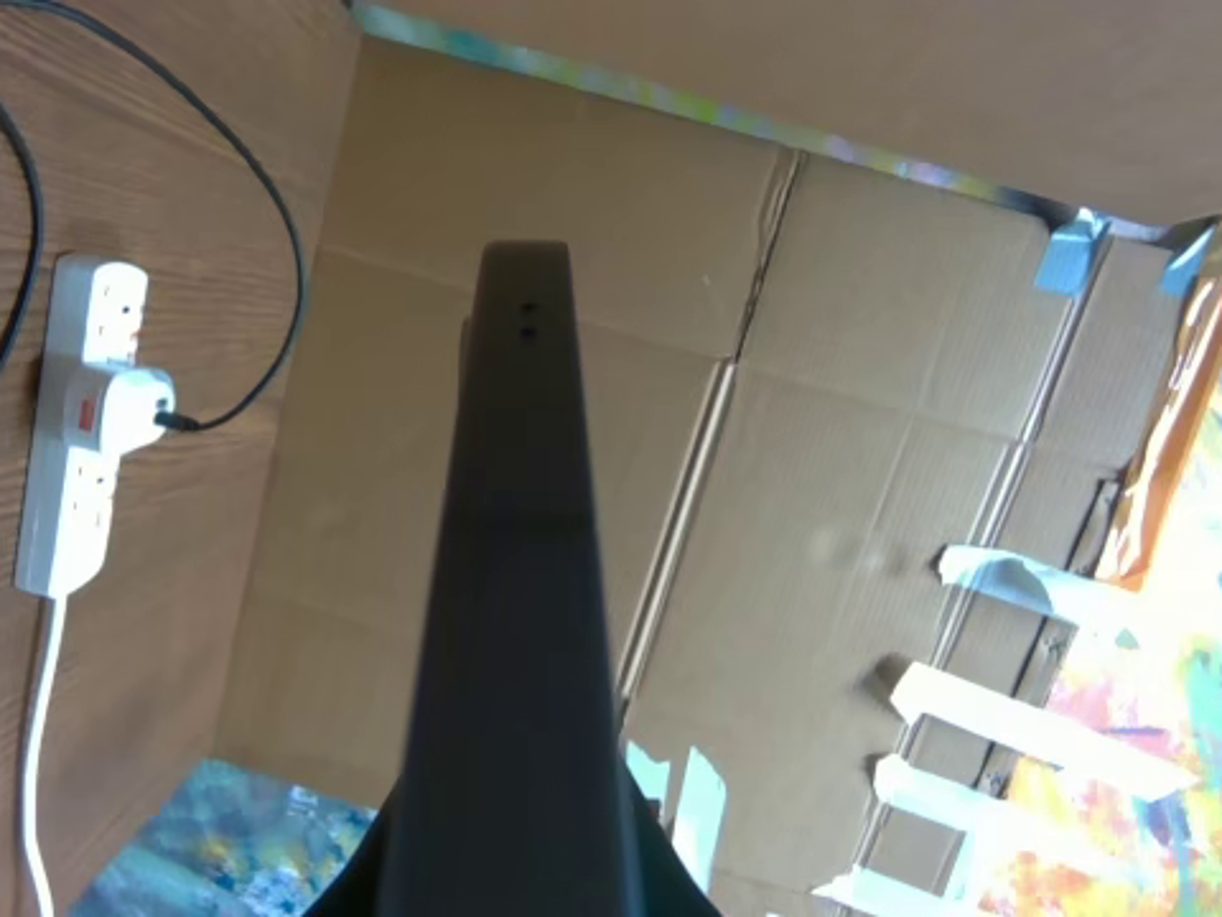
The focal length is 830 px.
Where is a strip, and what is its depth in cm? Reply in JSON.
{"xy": [930, 691], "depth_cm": 88.3}
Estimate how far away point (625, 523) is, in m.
0.884
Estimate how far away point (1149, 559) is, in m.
0.837
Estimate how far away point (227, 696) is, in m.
0.957
